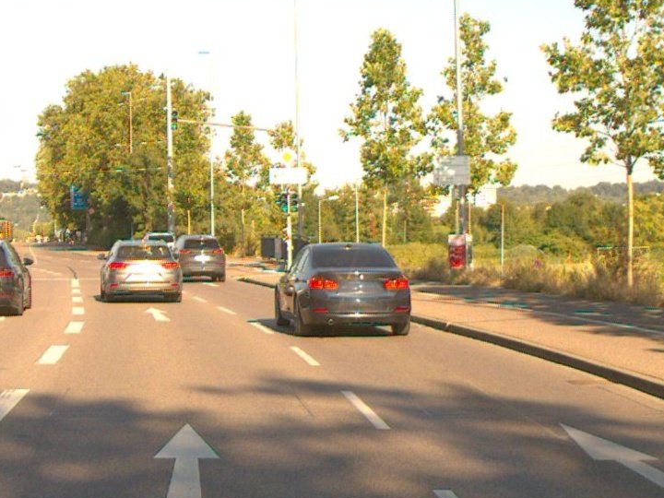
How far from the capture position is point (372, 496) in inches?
354

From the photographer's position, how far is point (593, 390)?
15110 millimetres

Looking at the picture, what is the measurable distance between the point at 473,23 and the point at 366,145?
473 inches

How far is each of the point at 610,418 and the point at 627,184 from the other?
1923 cm

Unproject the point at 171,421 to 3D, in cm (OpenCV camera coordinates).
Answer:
(-136, 139, 1255)

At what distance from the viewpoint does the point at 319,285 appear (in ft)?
74.4

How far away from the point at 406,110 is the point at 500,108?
10.7 m

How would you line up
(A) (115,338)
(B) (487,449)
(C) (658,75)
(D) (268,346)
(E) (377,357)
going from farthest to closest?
(C) (658,75), (A) (115,338), (D) (268,346), (E) (377,357), (B) (487,449)

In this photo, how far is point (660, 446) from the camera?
1128 cm

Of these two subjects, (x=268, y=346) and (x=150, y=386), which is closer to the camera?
(x=150, y=386)

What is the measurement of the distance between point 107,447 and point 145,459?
57 centimetres

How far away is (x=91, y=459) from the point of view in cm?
1040

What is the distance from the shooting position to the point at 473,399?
14345mm

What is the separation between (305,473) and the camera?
987cm

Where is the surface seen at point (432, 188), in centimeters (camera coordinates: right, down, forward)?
(299, -175, 4525)

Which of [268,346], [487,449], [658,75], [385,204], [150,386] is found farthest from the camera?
[385,204]

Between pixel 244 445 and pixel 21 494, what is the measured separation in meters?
2.39

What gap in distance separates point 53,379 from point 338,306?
7.14 meters

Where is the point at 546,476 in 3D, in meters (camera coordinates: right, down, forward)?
(1.38, 1.40, 9.85)

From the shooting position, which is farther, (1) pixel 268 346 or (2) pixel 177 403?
(1) pixel 268 346

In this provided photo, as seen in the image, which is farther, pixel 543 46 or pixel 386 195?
pixel 386 195

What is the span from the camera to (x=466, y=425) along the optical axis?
12480 mm

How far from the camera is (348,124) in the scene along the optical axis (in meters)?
56.5
